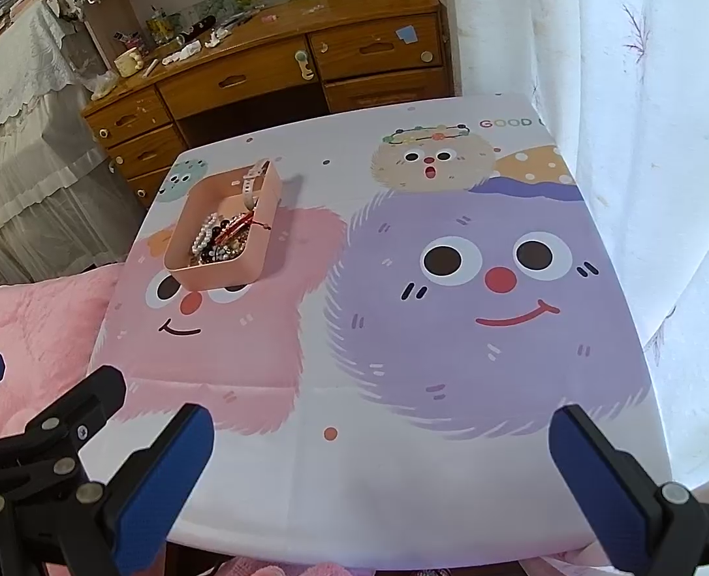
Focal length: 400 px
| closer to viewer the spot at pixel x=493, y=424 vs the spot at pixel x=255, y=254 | the spot at pixel x=493, y=424 |
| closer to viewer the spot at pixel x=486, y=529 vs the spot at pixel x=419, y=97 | the spot at pixel x=486, y=529 |
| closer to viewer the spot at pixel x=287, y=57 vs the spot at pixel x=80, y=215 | the spot at pixel x=287, y=57 |
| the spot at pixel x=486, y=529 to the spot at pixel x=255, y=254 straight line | 37.9cm |
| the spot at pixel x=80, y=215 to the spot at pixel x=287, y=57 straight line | 102.0cm |
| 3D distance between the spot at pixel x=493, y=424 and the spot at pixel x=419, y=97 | 96.4cm |
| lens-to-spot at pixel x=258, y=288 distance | 46.2cm |
